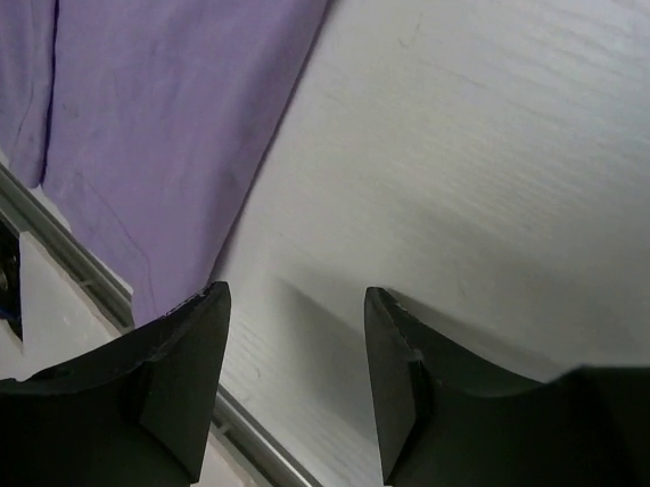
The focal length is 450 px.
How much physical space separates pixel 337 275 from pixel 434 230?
4.2cm

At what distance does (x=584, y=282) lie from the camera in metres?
0.114

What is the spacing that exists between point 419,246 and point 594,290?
1.91 inches

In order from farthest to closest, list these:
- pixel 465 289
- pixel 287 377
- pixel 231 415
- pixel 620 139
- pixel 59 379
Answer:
pixel 231 415
pixel 287 377
pixel 465 289
pixel 620 139
pixel 59 379

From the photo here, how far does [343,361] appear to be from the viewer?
6.69 inches

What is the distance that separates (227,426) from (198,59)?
179mm

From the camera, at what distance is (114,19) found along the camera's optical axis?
211mm

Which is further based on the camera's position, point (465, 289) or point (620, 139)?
point (465, 289)

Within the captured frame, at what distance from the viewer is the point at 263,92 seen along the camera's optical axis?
0.164 metres

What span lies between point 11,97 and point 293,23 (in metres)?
0.251

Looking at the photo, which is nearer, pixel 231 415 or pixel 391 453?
pixel 391 453

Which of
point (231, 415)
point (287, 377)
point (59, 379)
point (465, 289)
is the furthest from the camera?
point (231, 415)

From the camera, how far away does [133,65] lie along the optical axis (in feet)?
0.688

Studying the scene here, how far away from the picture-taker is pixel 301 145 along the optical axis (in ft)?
0.525

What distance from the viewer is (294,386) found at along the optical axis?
0.623 feet

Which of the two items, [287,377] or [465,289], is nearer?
[465,289]

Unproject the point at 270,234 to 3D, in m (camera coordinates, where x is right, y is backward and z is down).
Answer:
(-0.022, -0.179, -0.003)

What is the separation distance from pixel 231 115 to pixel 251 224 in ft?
0.145

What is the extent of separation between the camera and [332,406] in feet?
0.585

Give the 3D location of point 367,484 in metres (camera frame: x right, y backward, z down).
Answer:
(0.017, -0.177, 0.097)

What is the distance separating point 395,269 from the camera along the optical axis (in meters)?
0.147

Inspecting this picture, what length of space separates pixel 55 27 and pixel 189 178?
13.8cm

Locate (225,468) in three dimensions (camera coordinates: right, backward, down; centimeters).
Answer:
(-5.2, -23.2, 11.9)
